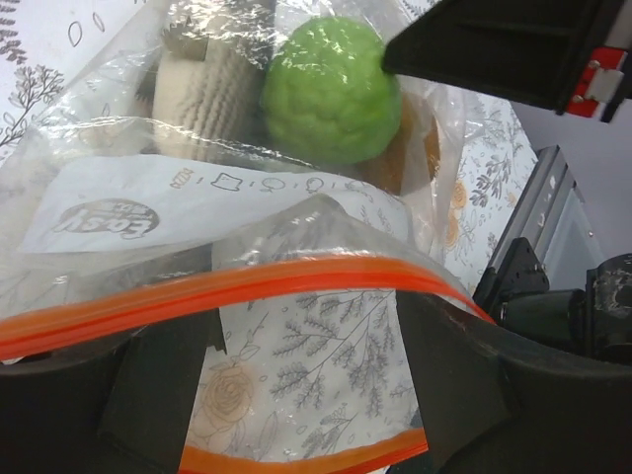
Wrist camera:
Lateral shift needed to align the end effector with the green fruit at column 332, row 104?
Right 0.5 in.
Along the approach axis only, how far from the fingertips to the green fruit at column 332, row 104?
3.3 in.
Measure how far the bag at column 154, row 178 is from the gripper's fingertips.
3.2 in.
